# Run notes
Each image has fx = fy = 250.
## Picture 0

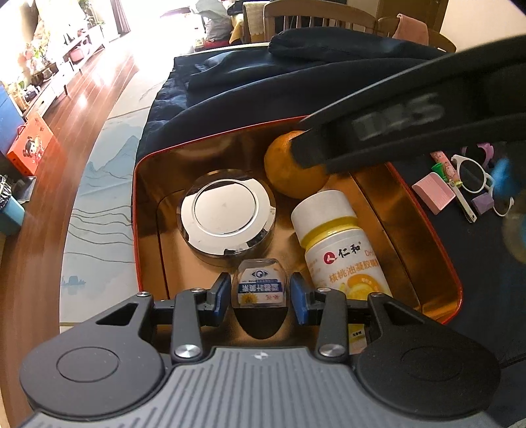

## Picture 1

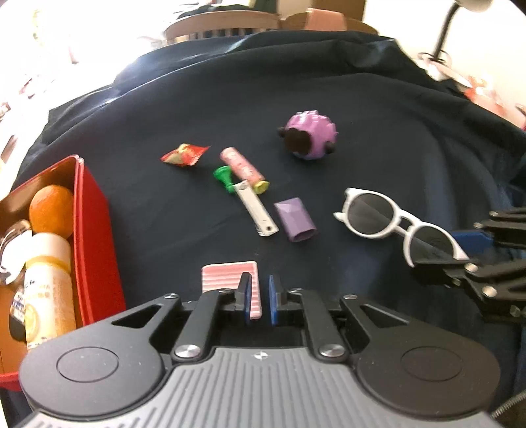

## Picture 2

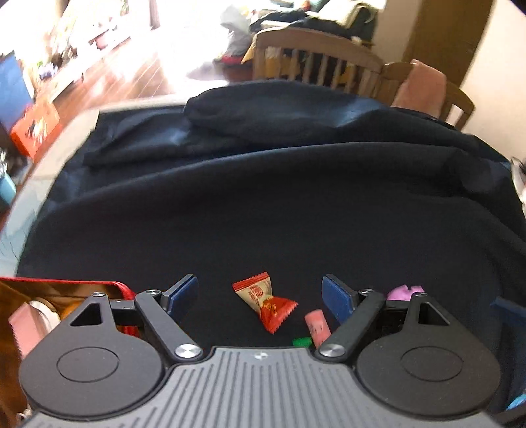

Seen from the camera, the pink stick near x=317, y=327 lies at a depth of 189 millimeters.
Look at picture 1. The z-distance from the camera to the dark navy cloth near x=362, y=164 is 252 millimeters.
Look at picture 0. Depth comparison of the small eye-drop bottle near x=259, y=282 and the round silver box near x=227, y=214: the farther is the round silver box.
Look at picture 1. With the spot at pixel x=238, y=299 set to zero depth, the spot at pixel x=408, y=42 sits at 585 millimeters.
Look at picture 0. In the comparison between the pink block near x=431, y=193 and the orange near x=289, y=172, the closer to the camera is the orange.
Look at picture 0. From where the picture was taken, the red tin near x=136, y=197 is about 152 millimeters away.
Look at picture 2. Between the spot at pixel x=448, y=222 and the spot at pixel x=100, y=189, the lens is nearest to the spot at pixel x=100, y=189.
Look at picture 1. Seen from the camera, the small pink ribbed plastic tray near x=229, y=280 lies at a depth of 163 millimeters.
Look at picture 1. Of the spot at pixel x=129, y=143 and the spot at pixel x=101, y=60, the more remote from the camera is the spot at pixel x=101, y=60.
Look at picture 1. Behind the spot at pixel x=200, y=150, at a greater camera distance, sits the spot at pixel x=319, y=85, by 106 millimeters.
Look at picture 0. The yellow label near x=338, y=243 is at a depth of 143 millimeters.
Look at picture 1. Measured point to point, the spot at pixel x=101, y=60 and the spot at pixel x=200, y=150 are 3962 millimeters apart.
